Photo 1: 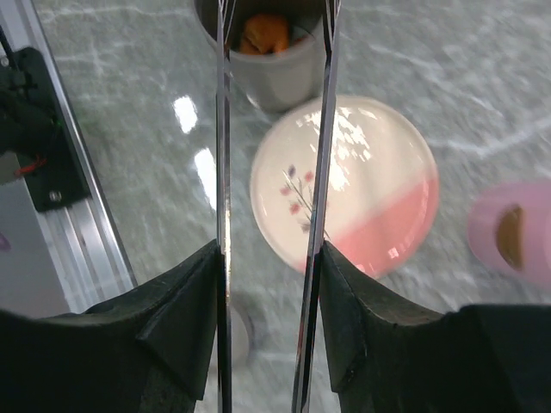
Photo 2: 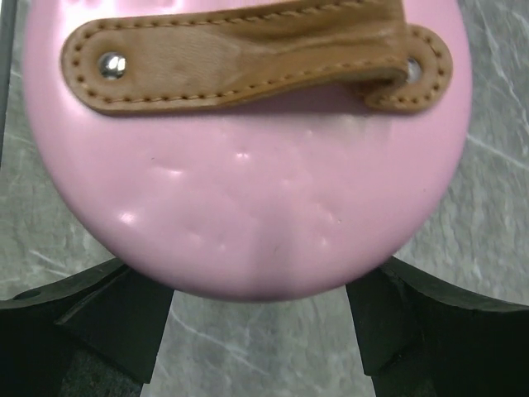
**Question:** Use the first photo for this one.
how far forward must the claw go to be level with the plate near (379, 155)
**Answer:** Along where the gripper points, the separation between its tips and the plate near (379, 155) is 20.8 centimeters.

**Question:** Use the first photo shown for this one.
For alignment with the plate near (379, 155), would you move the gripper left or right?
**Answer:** To center on the plate near (379, 155), the arm must translate right.

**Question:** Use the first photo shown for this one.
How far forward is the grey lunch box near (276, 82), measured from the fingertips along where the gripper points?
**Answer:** Ignoring sideways offset, the grey lunch box near (276, 82) is ahead of the fingertips along the approach axis by 18.7 centimeters.

